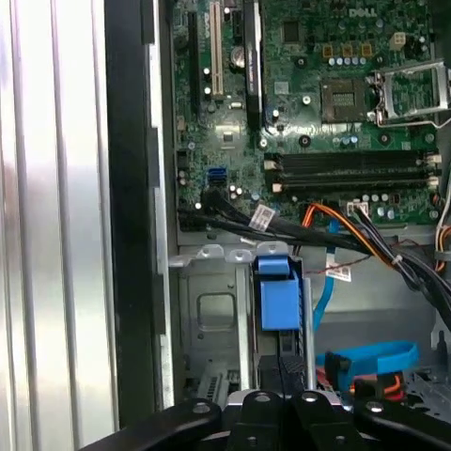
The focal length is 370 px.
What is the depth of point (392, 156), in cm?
34.5
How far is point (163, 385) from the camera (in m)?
0.194
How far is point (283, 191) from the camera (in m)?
0.342
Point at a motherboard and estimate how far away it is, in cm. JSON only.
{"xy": [283, 82], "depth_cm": 35.2}
